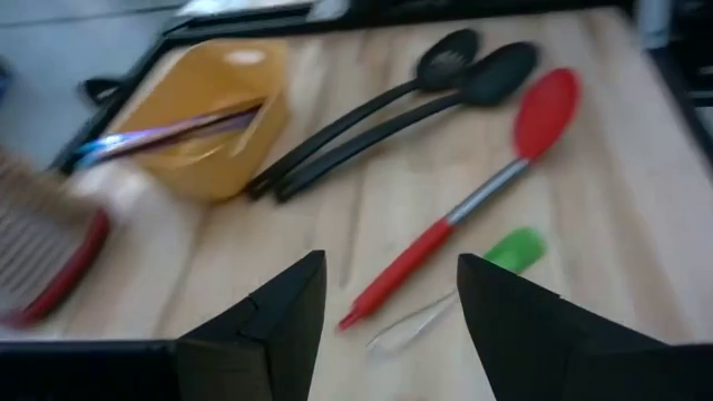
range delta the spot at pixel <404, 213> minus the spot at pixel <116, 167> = -11 centimeters
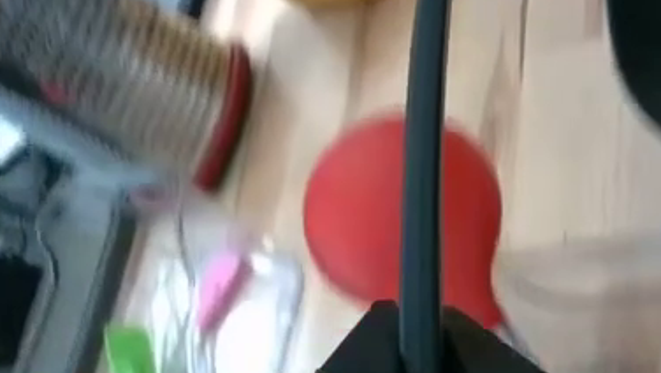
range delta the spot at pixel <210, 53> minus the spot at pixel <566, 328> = 23 centimeters
